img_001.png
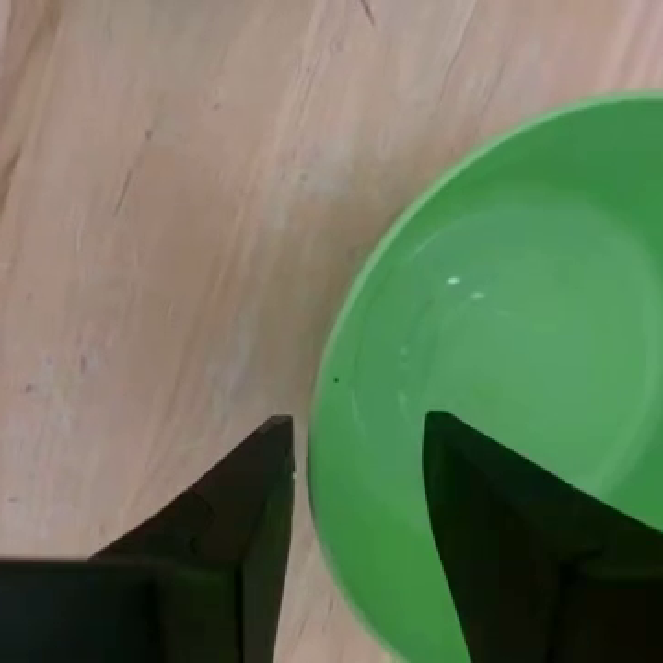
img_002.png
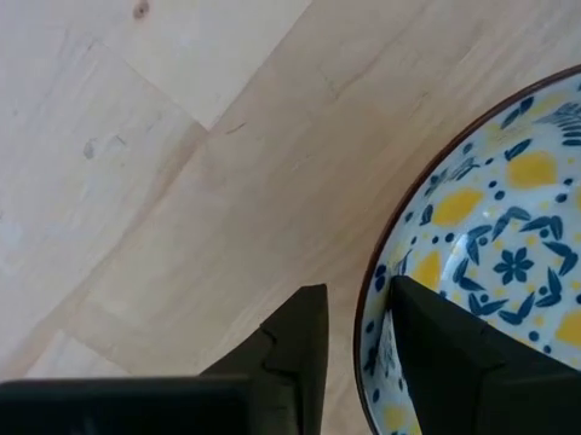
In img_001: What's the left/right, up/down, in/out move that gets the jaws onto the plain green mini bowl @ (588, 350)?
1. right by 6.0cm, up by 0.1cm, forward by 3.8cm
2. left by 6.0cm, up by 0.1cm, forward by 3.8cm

1. right by 6.0cm, up by 0.1cm, forward by 3.8cm

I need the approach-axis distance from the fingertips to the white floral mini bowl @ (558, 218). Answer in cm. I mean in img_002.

1.9cm

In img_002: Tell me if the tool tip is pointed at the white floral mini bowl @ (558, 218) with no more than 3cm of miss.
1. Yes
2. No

2. No

